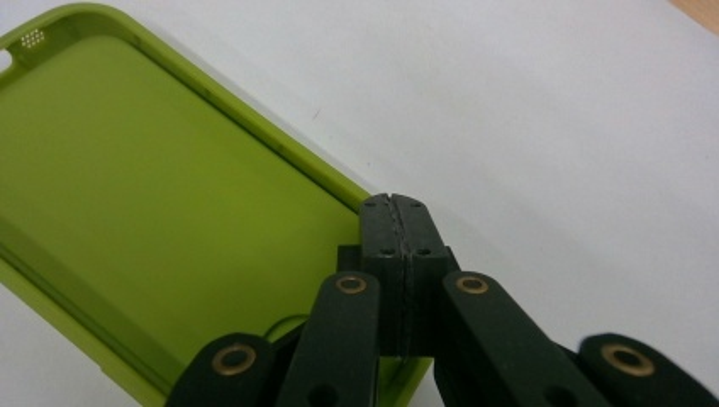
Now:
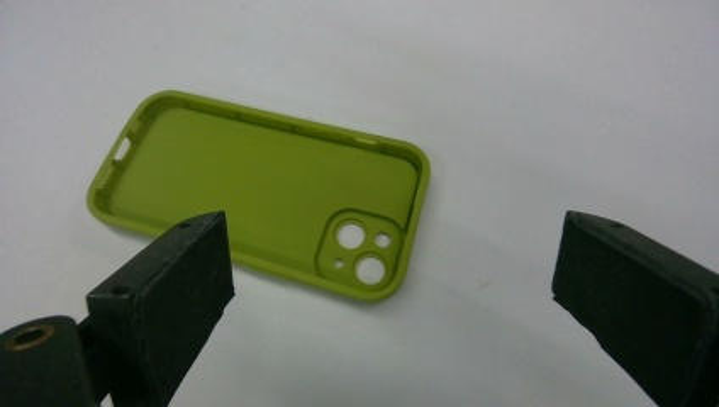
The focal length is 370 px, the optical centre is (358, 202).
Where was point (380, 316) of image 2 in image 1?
out of view
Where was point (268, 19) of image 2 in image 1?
out of view
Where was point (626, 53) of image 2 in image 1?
out of view
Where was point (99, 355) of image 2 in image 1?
on the gripper
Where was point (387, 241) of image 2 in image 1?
hidden
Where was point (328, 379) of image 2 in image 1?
out of view
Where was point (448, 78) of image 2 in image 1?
[511, 111]
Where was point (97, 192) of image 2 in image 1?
out of view
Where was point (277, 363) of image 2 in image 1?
out of view
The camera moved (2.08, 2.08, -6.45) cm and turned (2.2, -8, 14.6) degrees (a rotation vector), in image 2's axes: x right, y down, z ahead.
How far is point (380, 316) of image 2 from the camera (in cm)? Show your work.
Match in image 1: out of view, so can't triangulate
Estimated depth: about 15.6 cm
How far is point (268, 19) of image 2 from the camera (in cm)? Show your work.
Match in image 1: out of view, so can't triangulate
Estimated depth: about 22.8 cm
